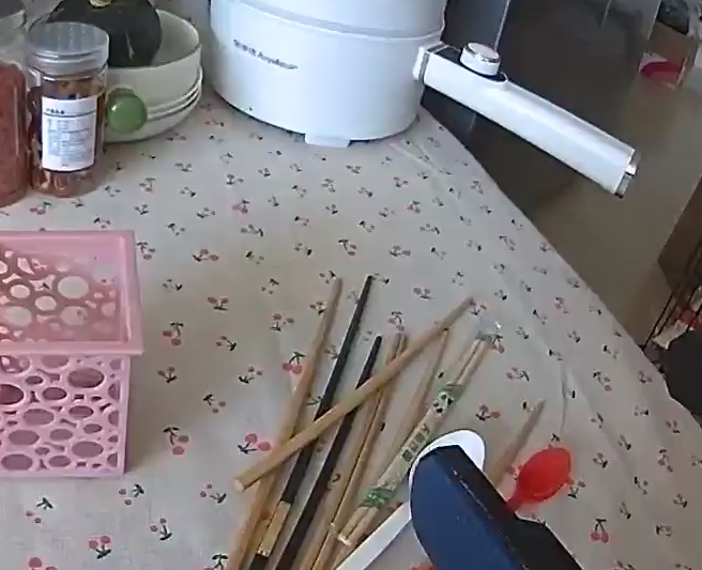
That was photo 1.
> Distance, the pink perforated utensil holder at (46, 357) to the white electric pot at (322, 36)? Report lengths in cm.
approximately 38.0 cm
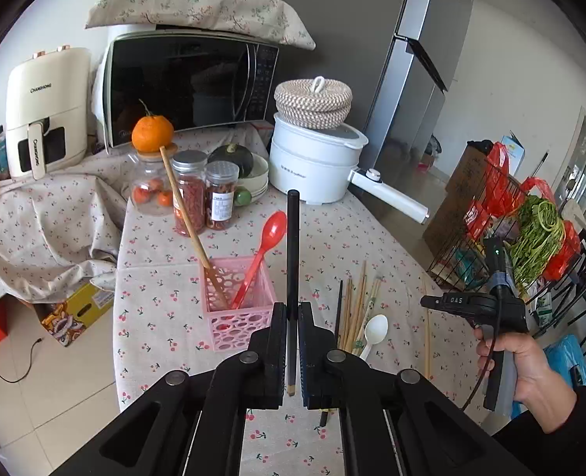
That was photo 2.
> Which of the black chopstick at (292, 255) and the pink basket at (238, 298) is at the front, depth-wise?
the black chopstick
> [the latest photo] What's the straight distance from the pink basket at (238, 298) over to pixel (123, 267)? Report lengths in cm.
approximately 22.3 cm
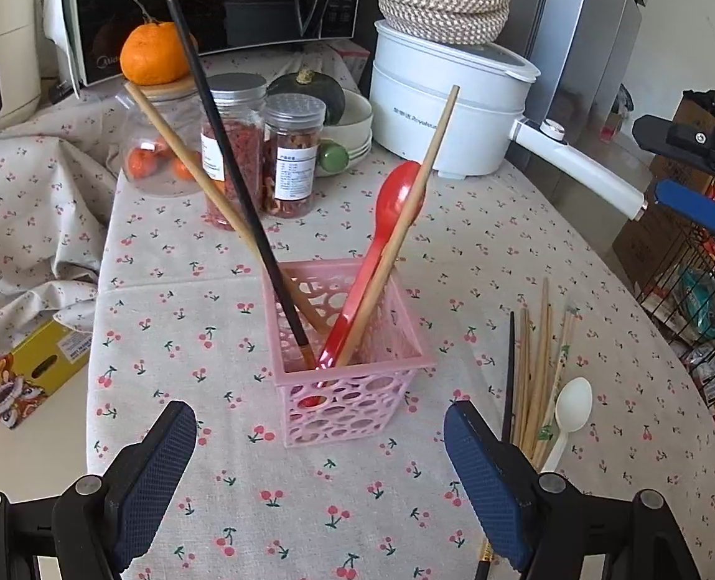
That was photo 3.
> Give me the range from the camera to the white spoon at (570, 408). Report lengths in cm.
approximately 28.0 cm
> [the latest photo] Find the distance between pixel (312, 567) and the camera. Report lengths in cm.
approximately 18.4 cm
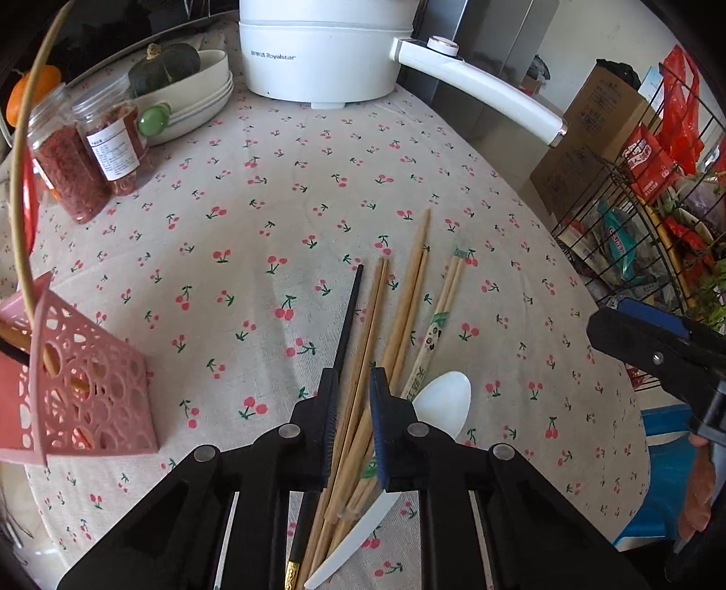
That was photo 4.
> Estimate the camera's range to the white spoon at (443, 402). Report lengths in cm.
approximately 15.2 cm
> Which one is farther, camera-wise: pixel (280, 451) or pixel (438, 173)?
pixel (438, 173)
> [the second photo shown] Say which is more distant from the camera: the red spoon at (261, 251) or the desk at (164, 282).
the desk
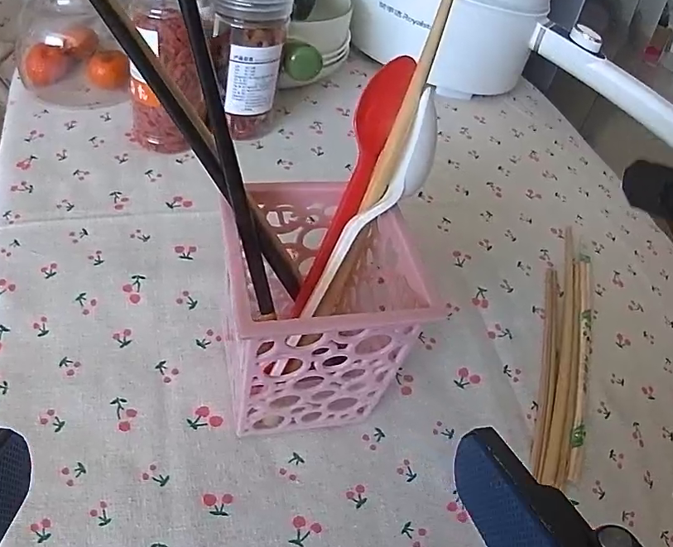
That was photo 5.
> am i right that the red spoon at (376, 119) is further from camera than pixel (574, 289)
no
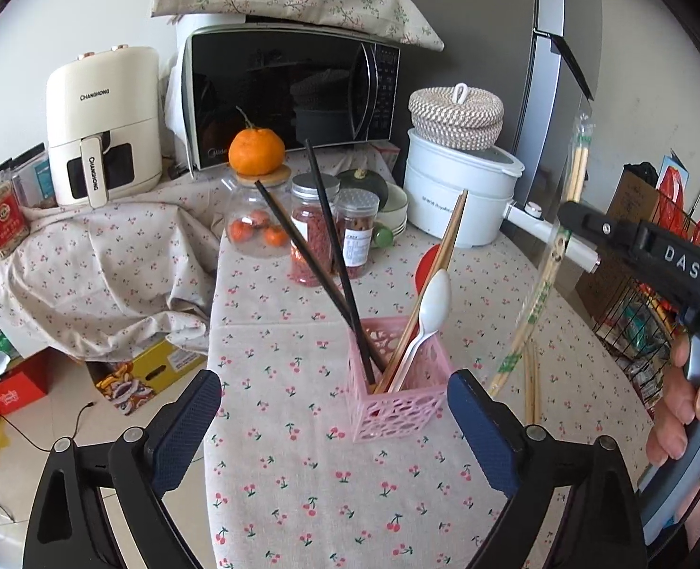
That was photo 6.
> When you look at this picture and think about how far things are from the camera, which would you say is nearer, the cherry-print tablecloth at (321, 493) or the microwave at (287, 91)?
the cherry-print tablecloth
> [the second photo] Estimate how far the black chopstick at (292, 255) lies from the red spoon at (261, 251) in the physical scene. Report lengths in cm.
approximately 14.3 cm
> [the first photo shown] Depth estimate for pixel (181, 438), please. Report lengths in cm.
approximately 33.3 cm
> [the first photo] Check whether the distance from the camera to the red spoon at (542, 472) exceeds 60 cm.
no
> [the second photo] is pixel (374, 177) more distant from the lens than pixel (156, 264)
yes
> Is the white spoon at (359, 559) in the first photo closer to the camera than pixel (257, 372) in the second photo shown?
no
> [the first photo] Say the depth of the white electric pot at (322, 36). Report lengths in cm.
approximately 51.9 cm
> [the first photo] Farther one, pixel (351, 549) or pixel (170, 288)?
pixel (170, 288)
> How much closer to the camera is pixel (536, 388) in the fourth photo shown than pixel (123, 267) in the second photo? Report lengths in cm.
14.7 cm
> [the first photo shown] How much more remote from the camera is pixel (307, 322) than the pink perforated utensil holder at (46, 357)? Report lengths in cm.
approximately 19.1 cm
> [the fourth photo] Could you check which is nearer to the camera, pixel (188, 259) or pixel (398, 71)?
pixel (188, 259)
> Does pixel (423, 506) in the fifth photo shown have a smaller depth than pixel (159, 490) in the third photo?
no
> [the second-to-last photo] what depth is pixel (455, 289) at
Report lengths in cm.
approximately 34.0 cm
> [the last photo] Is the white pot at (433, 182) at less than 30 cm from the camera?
no
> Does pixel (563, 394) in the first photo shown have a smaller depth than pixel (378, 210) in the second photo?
yes
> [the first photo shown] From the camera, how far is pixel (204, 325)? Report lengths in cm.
approximately 40.0 cm
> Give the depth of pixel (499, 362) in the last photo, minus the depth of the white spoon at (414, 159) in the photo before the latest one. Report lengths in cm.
14.9 cm
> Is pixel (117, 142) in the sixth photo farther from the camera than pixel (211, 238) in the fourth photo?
yes
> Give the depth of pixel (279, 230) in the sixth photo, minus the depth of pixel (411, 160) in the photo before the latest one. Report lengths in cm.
26.3 cm
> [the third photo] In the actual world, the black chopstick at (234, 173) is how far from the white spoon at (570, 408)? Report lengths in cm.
approximately 30.8 cm
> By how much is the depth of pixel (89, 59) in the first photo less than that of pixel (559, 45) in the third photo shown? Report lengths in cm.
9.0 cm
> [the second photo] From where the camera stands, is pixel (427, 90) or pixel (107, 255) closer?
pixel (107, 255)
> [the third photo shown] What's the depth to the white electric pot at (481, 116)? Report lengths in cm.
approximately 42.9 cm
